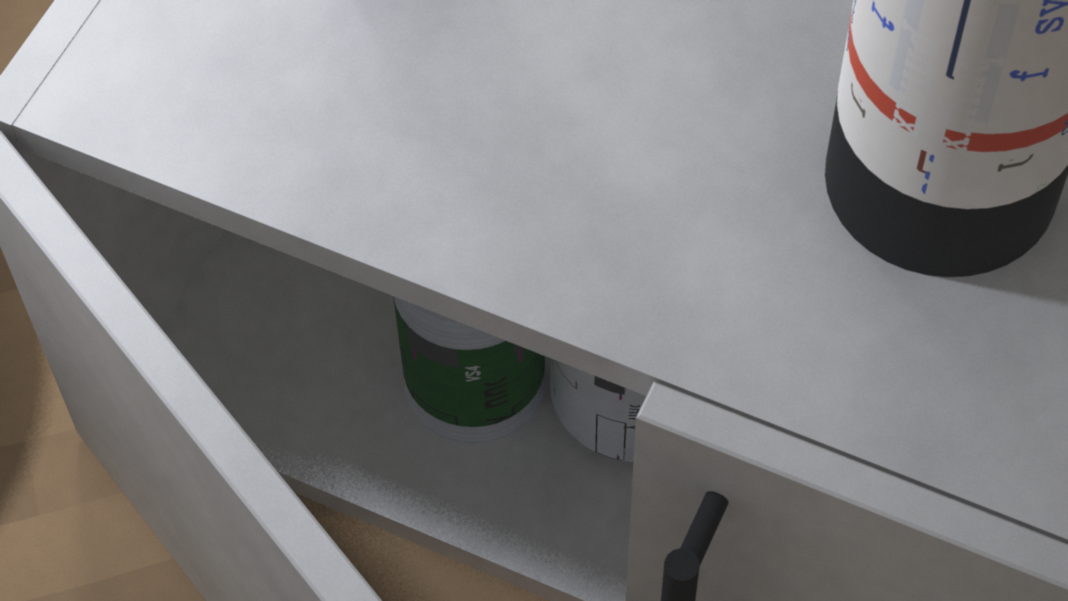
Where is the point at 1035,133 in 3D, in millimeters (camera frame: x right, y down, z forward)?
(145, -48, 643)

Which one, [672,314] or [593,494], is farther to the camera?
[593,494]

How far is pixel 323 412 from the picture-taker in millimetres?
908

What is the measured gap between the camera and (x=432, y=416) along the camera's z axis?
889 mm

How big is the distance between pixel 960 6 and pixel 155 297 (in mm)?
422

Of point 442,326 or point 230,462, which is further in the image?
point 442,326

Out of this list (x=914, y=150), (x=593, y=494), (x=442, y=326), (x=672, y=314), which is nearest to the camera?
(x=914, y=150)

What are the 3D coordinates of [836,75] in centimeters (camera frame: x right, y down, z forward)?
(10.2, -7.6, 74.8)

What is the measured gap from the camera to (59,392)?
0.931 metres

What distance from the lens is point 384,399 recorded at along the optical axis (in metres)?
0.911

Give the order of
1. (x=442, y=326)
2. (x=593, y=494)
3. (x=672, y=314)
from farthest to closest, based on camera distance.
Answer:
(x=593, y=494) > (x=442, y=326) > (x=672, y=314)

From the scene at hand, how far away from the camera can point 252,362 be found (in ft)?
3.021

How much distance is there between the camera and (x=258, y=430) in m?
0.904

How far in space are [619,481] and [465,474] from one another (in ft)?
0.204

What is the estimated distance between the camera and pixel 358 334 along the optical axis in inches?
36.49

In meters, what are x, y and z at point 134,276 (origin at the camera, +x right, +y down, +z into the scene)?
(-0.159, -0.010, 0.883)

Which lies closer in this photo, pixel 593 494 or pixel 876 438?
pixel 876 438

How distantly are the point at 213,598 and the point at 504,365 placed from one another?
14.4 centimetres

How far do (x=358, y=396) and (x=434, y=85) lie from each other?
20.2 cm

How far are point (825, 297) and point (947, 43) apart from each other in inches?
4.68

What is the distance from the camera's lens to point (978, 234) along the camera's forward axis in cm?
68.5

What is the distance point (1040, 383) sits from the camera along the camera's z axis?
2.253 ft

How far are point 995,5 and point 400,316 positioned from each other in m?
0.317
